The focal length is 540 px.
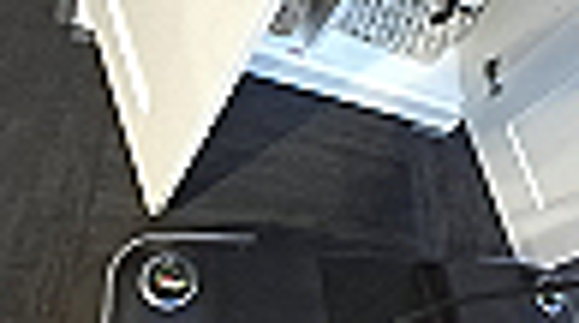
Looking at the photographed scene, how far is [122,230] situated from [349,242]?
15.30 inches

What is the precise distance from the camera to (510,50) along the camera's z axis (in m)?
1.082

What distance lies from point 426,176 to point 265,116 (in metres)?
0.374

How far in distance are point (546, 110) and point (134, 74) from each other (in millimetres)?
736

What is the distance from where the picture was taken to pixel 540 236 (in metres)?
0.966

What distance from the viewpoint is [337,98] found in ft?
3.701

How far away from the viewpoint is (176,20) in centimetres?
60.3

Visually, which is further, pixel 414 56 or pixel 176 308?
pixel 414 56

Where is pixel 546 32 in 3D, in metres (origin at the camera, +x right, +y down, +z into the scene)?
(0.503, -0.254, 1.002)

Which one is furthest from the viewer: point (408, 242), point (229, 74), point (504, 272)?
point (408, 242)

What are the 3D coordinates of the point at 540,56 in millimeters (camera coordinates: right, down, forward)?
(494, -208, 1008)

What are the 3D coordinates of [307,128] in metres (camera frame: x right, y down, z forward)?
(0.038, -0.064, 1.060)

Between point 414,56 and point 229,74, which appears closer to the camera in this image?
point 229,74

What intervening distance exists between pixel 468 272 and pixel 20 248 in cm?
60.6

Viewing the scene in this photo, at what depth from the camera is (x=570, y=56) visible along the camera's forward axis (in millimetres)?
947

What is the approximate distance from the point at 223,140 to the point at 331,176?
214 mm

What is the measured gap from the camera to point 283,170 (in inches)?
39.07

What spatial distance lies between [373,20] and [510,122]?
1.151 feet

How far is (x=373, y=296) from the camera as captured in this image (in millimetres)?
677

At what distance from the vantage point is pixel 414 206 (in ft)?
3.554

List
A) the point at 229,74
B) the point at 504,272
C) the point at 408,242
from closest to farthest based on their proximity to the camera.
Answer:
the point at 229,74
the point at 504,272
the point at 408,242

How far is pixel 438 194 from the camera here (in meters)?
1.127

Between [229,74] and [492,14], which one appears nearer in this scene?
[229,74]
